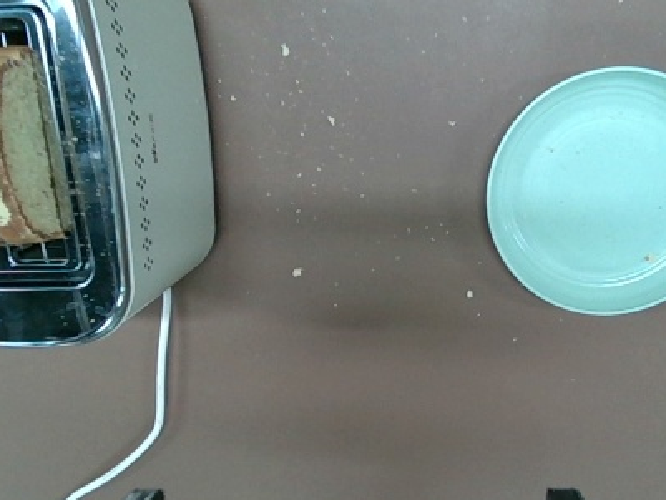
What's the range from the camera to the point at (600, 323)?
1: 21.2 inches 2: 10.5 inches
1: 21.2 inches
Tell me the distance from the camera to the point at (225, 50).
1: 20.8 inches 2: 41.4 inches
1: 20.8 inches
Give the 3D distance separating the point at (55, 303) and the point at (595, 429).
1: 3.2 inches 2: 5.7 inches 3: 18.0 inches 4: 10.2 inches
3: 18.0 inches
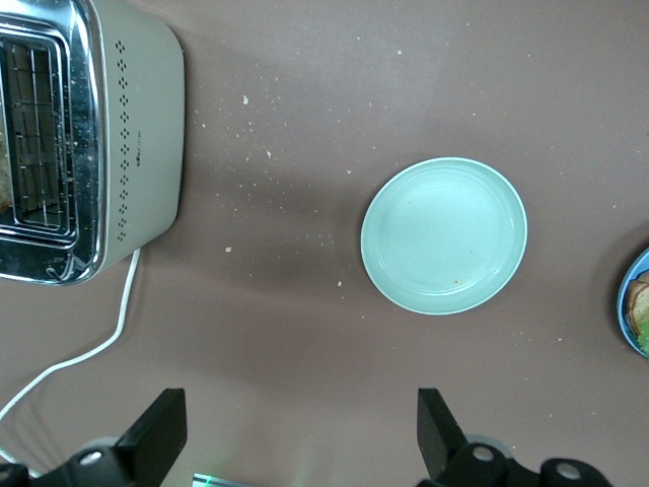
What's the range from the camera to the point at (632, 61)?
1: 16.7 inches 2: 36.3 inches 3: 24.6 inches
1: 16.7 inches
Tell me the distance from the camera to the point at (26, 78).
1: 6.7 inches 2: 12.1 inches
2: 12.1 inches
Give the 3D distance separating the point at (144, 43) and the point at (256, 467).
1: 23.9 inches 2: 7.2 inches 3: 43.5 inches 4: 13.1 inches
1: 23.9 inches
